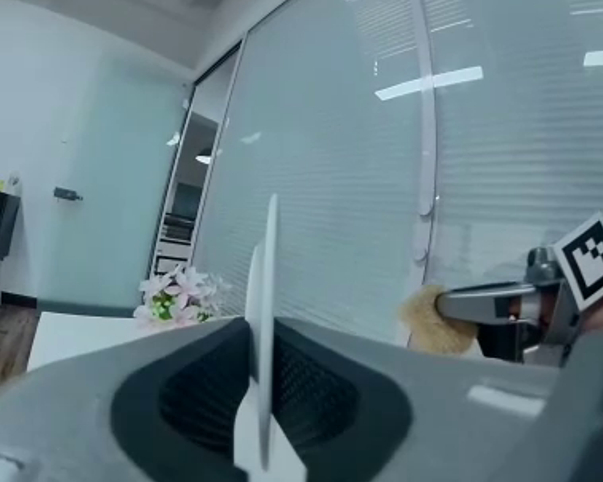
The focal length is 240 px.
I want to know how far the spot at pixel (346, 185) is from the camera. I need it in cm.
66.9 centimeters.

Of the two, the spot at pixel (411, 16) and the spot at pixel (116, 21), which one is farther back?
The spot at pixel (116, 21).

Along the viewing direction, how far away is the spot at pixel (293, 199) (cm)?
80.2 centimeters.

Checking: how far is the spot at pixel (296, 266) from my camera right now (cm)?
76.2 centimeters.

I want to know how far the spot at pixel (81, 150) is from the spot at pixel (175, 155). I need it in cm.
82.6 centimeters.

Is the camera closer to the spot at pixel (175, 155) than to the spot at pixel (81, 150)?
No.

